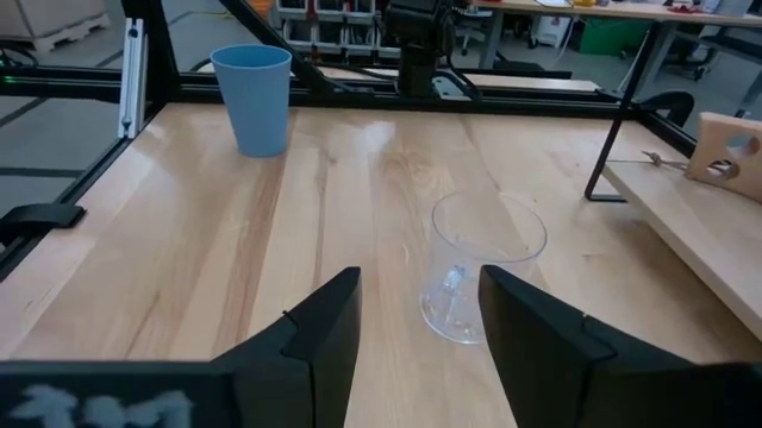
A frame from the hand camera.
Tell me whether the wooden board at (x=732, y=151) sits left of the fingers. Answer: no
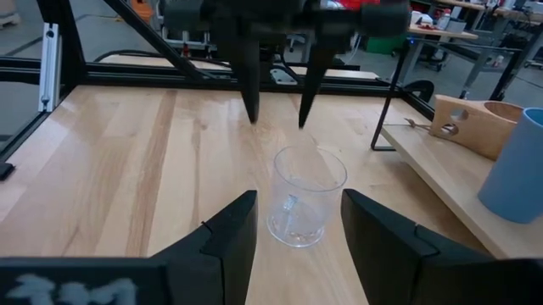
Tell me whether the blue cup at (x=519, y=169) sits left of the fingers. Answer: no
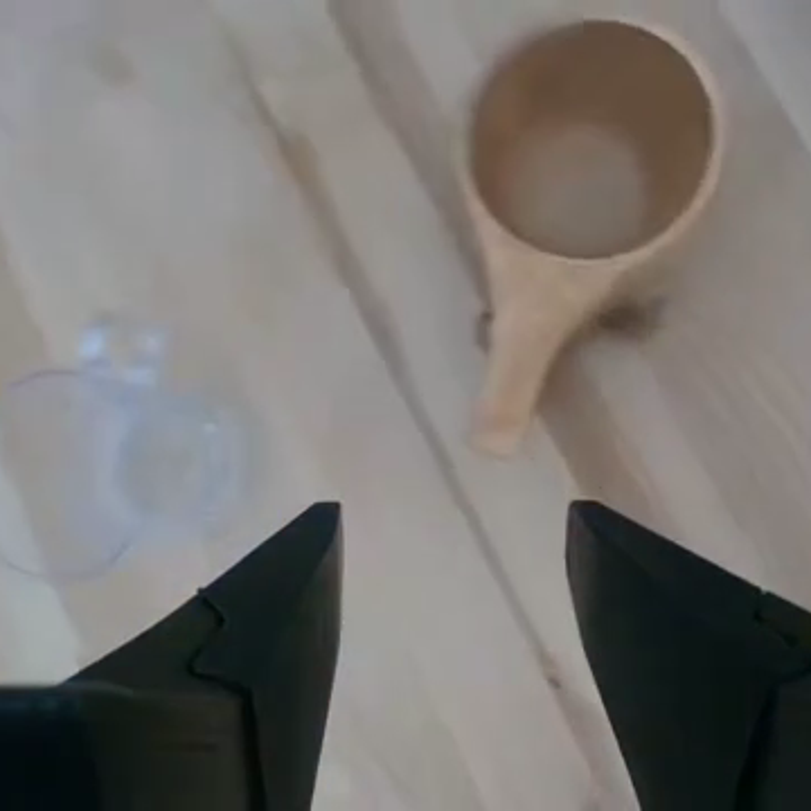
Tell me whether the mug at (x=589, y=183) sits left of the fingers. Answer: no
